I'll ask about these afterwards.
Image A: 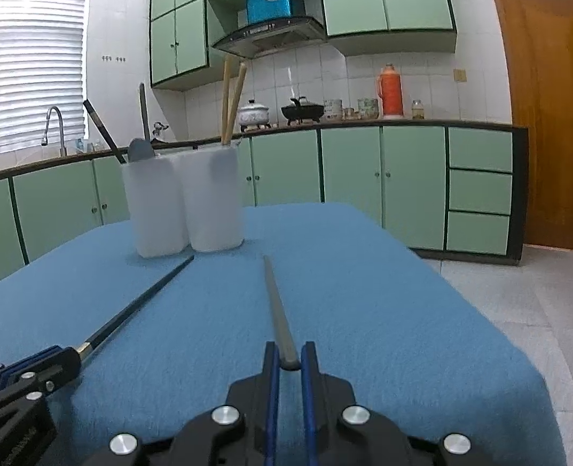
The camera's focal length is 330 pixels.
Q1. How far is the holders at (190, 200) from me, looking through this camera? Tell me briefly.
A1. The depth is 37.6 cm.

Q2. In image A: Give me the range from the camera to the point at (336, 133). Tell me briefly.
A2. Approximately 178.2 cm.

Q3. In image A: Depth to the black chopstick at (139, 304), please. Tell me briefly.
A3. It's roughly 24.1 cm from the lens.

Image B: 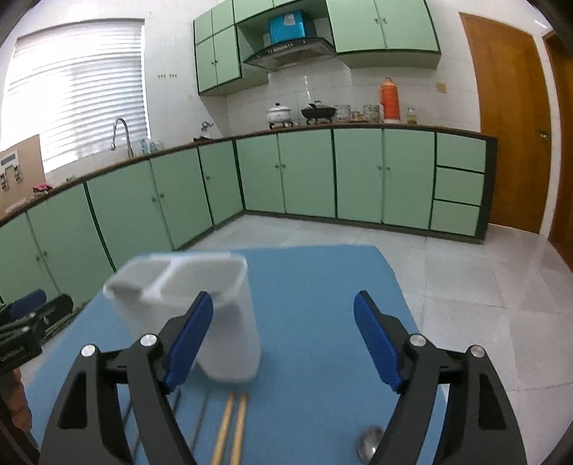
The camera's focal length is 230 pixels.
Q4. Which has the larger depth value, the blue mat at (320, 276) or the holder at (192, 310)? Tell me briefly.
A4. The blue mat lies farther out.

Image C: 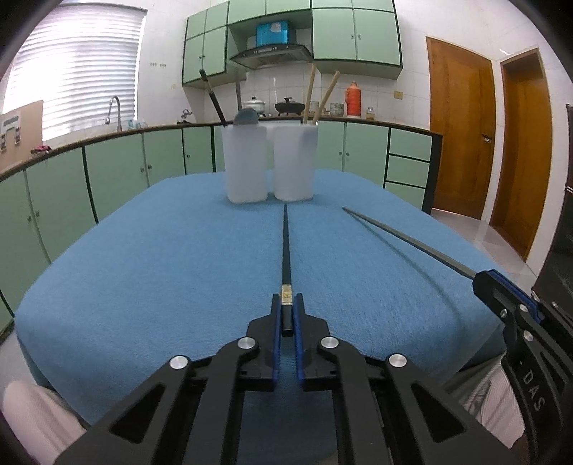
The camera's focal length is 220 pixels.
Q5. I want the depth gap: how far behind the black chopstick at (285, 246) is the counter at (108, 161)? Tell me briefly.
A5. Roughly 77.0 cm.

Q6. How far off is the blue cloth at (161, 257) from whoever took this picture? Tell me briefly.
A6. Approximately 19.1 cm.

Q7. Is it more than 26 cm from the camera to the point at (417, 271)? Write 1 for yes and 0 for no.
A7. 0

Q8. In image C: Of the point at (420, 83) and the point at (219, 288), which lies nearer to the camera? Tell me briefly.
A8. That's the point at (219, 288).

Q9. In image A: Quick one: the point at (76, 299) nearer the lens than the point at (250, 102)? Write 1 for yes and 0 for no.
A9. 1

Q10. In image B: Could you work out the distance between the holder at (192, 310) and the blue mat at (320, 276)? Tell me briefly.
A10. 28.7 cm or so.

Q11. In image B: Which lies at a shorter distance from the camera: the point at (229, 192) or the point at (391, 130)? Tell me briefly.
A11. The point at (391, 130) is closest.

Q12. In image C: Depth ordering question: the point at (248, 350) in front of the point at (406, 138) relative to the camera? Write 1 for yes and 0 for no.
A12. 1

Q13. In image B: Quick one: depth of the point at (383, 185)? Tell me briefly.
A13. Depth: 144.8 cm.

